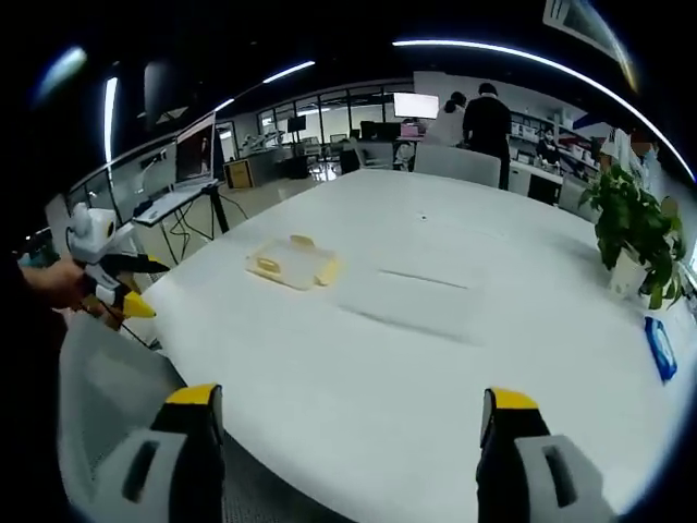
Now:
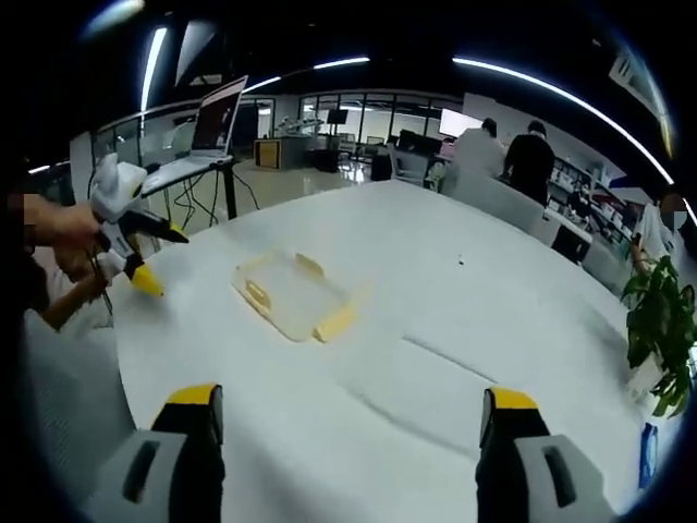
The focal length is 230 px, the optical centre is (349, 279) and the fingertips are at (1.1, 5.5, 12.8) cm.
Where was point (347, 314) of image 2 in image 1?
[337, 265]
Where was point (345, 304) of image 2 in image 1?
[334, 260]
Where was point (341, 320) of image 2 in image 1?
[334, 269]
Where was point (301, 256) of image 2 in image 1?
[295, 236]
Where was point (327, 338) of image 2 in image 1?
[325, 282]
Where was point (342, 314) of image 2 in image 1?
[333, 266]
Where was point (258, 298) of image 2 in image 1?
[270, 268]
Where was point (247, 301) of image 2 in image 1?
[260, 275]
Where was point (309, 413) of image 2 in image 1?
[322, 330]
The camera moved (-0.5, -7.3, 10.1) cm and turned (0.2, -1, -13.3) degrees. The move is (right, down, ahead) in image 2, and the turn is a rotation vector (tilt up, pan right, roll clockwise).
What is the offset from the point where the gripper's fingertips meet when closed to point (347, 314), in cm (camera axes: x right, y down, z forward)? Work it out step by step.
Same point in image 1: (337, 265)
Lens distortion: small
Without the rotation = (337, 265) rotated by (-0.2, 1, 13.3) degrees = (344, 264)
Shift in y = 264 - 314 = -50 px
Pixels from centre = 264 - 279 = -15 px
Depth = (focal length * move down - pixels from centre * move ahead) / shift = (230 * (-7.3) - (-15) * 10.1) / (-50) = (-1679 - (-151.5)) / (-50) = -1527.5 / (-50) = 30.6 cm
Right of the camera = (x - centre x) * depth / focal length = (347 - 349) * 30.6 / 230 = -0.3 cm
Down from the camera = (y - centre y) * depth / focal length = (314 - 279) * 30.6 / 230 = 4.7 cm
Offset = (right, down, depth) - fingertips = (-0.3, 4.7, 30.6) - (1.1, 5.5, 12.8) = (-1.4, -0.8, 17.8) cm
Between the fingers? no
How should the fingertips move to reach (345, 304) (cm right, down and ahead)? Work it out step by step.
Same point in image 1: (334, 260)
Lens distortion: small
Without the rotation = (334, 260) rotated by (-0.2, 1, 13.3) degrees = (343, 258)
Shift in y = 258 - 304 = -46 px
Pixels from centre = 258 - 279 = -21 px
Depth = (focal length * move down - pixels from centre * move ahead) / shift = (230 * (-7.3) - (-21) * 10.1) / (-46) = (-1679 - (-212.1)) / (-46) = -1466.9 / (-46) = 31.9 cm
Right of the camera = (x - centre x) * depth / focal length = (345 - 349) * 31.9 / 230 = -0.6 cm
Down from the camera = (y - centre y) * depth / focal length = (304 - 279) * 31.9 / 230 = 3.5 cm
Offset = (right, down, depth) - fingertips = (-0.6, 3.5, 31.9) - (1.1, 5.5, 12.8) = (-1.7, -2.0, 19.1) cm
Between the fingers? no
